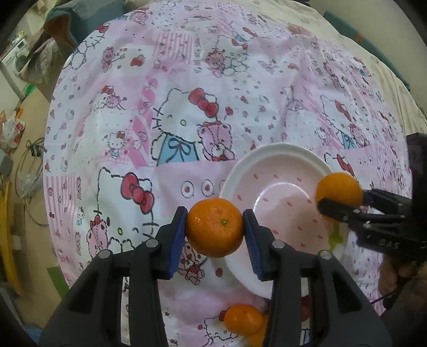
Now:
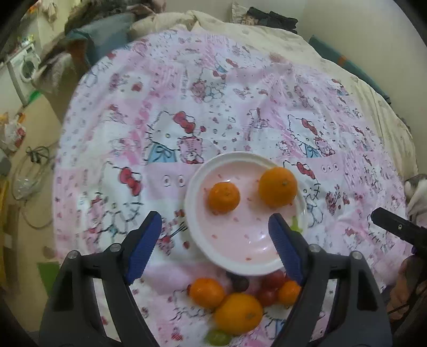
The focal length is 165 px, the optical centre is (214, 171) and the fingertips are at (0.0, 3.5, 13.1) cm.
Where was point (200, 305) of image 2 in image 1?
[235, 331]
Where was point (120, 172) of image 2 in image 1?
[121, 181]
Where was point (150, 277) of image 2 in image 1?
[178, 309]
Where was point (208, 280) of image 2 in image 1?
[243, 306]
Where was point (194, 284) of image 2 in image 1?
[228, 310]
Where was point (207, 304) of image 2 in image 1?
[243, 330]
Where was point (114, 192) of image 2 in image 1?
[118, 211]
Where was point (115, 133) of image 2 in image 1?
[112, 124]
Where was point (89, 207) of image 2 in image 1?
[89, 230]
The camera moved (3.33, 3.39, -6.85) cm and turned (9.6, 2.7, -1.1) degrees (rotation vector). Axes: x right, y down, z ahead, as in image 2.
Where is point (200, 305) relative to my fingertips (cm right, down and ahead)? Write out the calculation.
Same point in image 1: (235, 331)
Lens distortion: too large to triangulate
Depth ~ 15.3 cm
Right of the camera ~ -1.7 cm
Down from the camera ~ 16.5 cm
From the fingertips = (right, down, depth) - fingertips = (-1.7, 16.5, 15.3) - (0.0, 3.5, 13.1) = (-1.7, 13.0, 2.2) cm
Between the fingers? no
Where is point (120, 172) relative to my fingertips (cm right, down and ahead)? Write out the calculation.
Same point in image 1: (121, 181)
Lens distortion: large, but it has little effect on this depth
With the camera's turn undone = (121, 181) rotated by (-9.6, -2.7, 1.1) degrees = (108, 208)
Disparity in y = 208 - 172 = 36 px
Pixels from centre = 208 - 171 = 37 px
Depth = (focal length * move down - pixels from centre * move ahead) / disparity = (165 * 3.39 - 37 * (-6.85)) / 36 = (559.35 - (-253.45)) / 36 = 812.8 / 36 = 22.6 cm
Right of the camera ~ -14.6 cm
Down from the camera ~ 0.1 cm
From the fingertips = (right, down, depth) - fingertips = (-14.6, 0.1, 22.6) - (0.0, 3.5, 13.1) = (-14.6, -3.4, 9.5) cm
Between the fingers? no
